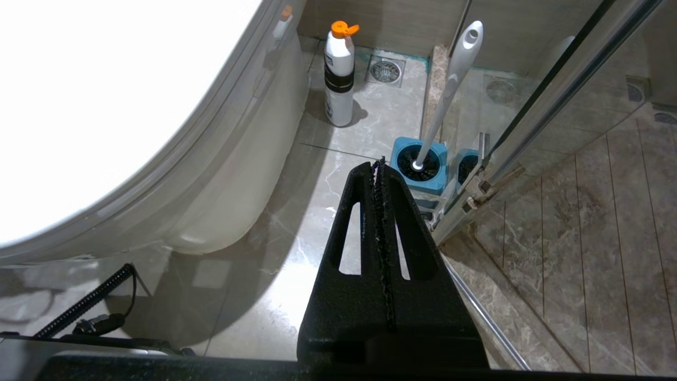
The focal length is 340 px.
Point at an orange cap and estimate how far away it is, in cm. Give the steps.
Location: (340, 29)
Edges: (331, 29), (358, 29)
Size in pixels = 358 - 331 = 27 px
True size ≈ 4.9 cm
Depth = focal length · true size / size in pixels = 340 · 4.9 / 27 = 61.7 cm
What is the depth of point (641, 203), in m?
0.680
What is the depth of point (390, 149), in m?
0.773
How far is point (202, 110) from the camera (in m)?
0.341
